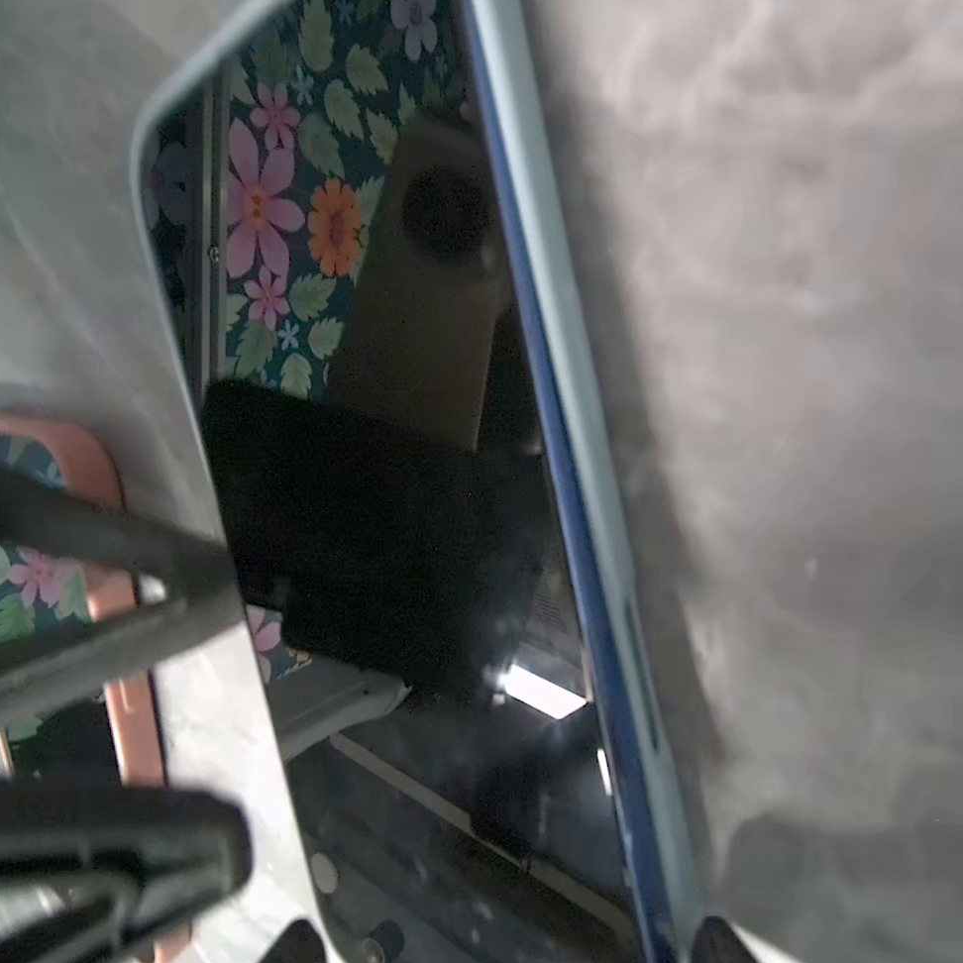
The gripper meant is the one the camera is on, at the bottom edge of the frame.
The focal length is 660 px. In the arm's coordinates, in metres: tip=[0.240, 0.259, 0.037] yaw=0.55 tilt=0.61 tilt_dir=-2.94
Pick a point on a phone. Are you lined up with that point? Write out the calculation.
Phone: pixel (399, 400)
Spot straight below the gripper: (529, 901)
Offset right in the image ≈ -0.023 m
Offset up in the image ≈ 0.070 m
Image right, in the arm's axes = (cos(yaw), sin(yaw)) = (cos(0.55), sin(0.55)) = (0.853, 0.523)
Image up, in the arm's axes = (-sin(yaw), cos(yaw)) = (-0.523, 0.853)
Move = offset right · image right + offset up · image up = -0.023 · (0.853, 0.523) + 0.070 · (-0.523, 0.853) = (-0.056, 0.048) m
Target = tip + move = (0.240, 0.259) + (-0.056, 0.048) = (0.184, 0.307) m
Length of the move = √((-0.056)² + 0.048²) = 0.074 m
Lined up (within 0.02 m)? 0.074 ≥ 0.02, so no
